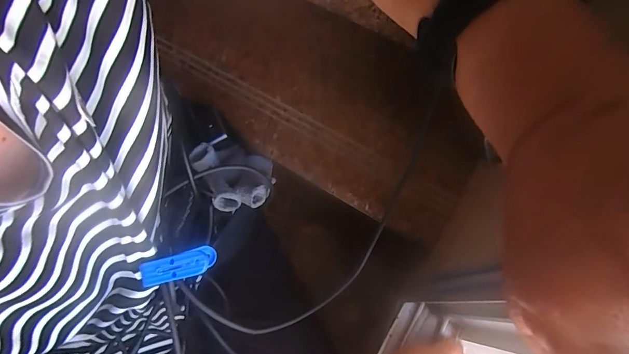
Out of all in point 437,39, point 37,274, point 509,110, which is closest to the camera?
point 509,110

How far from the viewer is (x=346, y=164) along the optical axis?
0.518 metres

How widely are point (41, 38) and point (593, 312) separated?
0.242 metres

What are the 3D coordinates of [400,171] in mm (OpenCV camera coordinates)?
(121, -8, 505)

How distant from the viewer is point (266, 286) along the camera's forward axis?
0.514 meters

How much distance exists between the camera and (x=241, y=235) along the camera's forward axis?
1.646 ft

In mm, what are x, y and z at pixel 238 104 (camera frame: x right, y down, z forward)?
(-117, -113, 558)

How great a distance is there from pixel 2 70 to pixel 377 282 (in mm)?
536

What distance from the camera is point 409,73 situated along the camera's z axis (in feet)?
1.804

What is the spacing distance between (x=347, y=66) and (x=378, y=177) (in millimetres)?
192

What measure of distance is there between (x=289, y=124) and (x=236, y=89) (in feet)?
0.351

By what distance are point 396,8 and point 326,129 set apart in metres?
0.345

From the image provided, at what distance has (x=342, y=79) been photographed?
0.565 m

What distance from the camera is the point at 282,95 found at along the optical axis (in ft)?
1.838

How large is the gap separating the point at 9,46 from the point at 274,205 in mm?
508

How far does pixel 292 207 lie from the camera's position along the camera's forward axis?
2.181ft

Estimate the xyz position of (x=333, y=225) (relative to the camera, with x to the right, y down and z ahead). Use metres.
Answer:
(0.036, 0.090, 0.663)

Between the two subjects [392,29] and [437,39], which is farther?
[392,29]

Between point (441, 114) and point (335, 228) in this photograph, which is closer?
point (441, 114)

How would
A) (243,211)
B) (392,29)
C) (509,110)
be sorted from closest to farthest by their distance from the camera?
(509,110) → (243,211) → (392,29)

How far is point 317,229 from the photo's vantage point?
65.2 centimetres

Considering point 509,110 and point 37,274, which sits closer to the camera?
point 509,110

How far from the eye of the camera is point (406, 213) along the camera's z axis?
478mm
